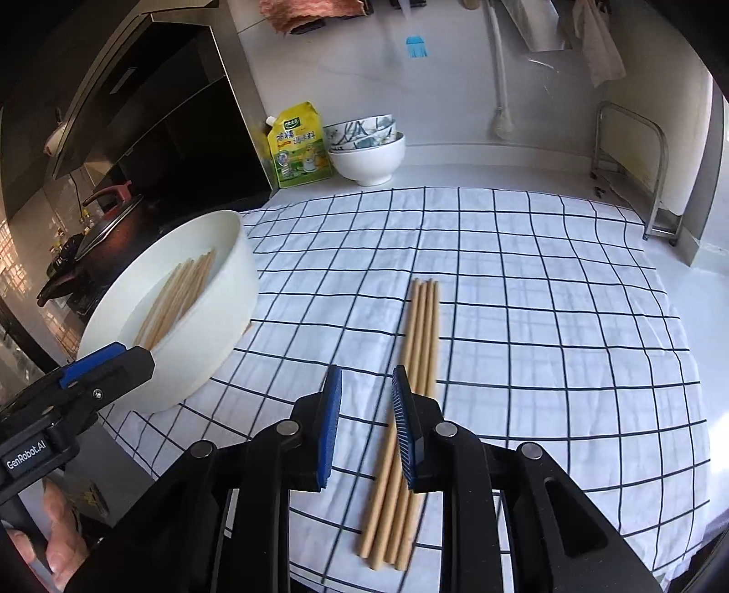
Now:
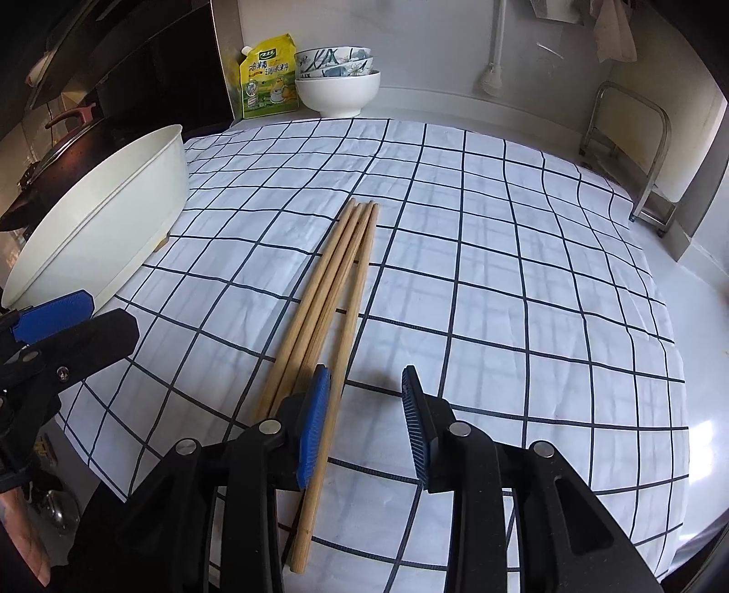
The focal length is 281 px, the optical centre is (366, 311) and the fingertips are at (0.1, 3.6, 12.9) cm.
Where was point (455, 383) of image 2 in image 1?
[517, 422]
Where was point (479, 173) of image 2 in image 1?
[511, 231]
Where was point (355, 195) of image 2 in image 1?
[415, 274]
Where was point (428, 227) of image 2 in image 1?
[481, 298]
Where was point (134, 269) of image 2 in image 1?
[227, 353]
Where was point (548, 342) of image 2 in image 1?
[582, 378]
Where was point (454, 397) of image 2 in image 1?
[516, 432]
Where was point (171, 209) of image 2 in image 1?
[251, 295]
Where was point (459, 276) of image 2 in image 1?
[511, 338]
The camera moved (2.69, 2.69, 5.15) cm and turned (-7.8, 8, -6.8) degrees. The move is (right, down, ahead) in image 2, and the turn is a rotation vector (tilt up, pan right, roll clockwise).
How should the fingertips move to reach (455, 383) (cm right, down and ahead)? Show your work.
Match in image 1: (517, 422)
Lens distortion: too large to triangulate
Depth ≈ 13.1 cm
Right of the camera ≈ 4.4 cm
Down from the camera ≈ 3.6 cm
From the fingertips = (right, down, depth) - fingertips = (4.4, 3.6, 13.1) - (0.1, 3.6, 12.9) = (4.3, 0.0, 0.2) cm
Would closing now pinch that exact spot? maybe
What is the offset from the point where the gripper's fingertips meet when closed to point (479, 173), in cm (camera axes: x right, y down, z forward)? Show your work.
Match in image 1: (511, 231)
Lens distortion: too large to triangulate
Depth ≈ 25.1 cm
Right of the camera ≈ 11.8 cm
Down from the camera ≈ -14.5 cm
From the fingertips = (right, down, depth) - fingertips = (11.8, -14.5, 25.1) - (0.1, 3.6, 12.9) = (11.7, -18.1, 12.2) cm
Would closing now pinch that exact spot? no
